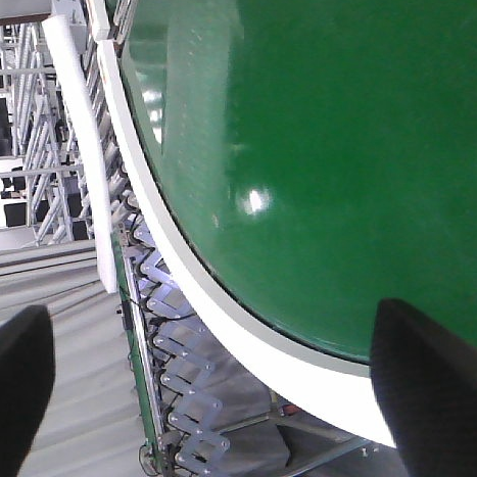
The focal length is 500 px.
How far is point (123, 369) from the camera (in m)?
2.064
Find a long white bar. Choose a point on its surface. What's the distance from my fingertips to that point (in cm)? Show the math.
Where the fingertips would meet: pixel (214, 337), depth ≈ 12.0 cm
Long white bar: pixel (90, 160), depth ≈ 181.1 cm
Ahead = object depth − fingertip depth = 181.1 − 12.0 = 169.1 cm
Right of the fingertips ≈ -44.1 cm
Down from the fingertips ≈ -21.0 cm
Distance = √(ahead² + right² + down²) = √(169.1² + (-44.1)² + (-21.0)²) = 176.0 cm
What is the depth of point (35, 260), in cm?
215.0
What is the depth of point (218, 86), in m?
0.750
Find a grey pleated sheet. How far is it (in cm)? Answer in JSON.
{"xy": [14, 278], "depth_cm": 208.6}
